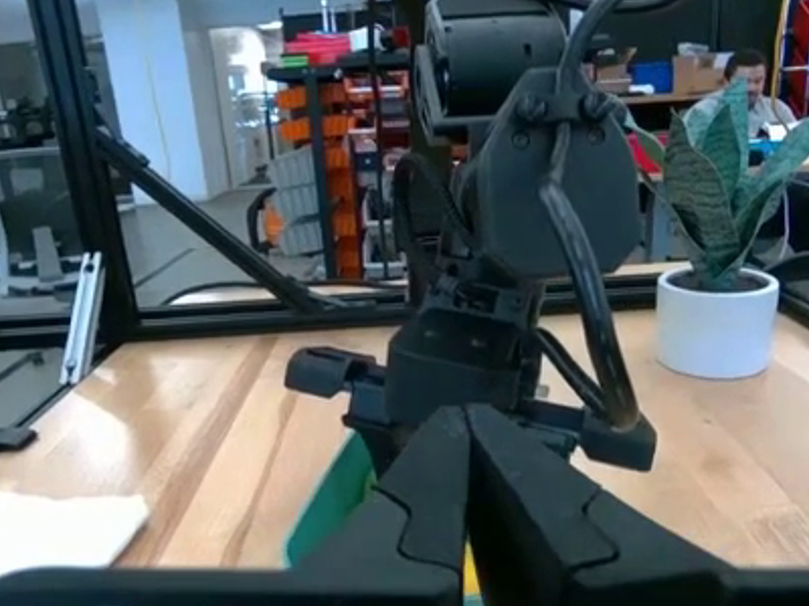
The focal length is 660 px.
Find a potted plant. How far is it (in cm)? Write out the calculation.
Pixel: (714, 299)
Opposite edges: (663, 364), (747, 100)
Apparent size = √((747 - 663)² + (364 - 100)²) = 277 px
Real size ≈ 22.5 cm
Depth = focal length · real size / apparent size = 660 · 22.5 / 277 = 53.6 cm
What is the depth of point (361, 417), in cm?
32.9
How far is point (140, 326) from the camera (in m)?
0.75
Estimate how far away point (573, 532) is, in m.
0.06
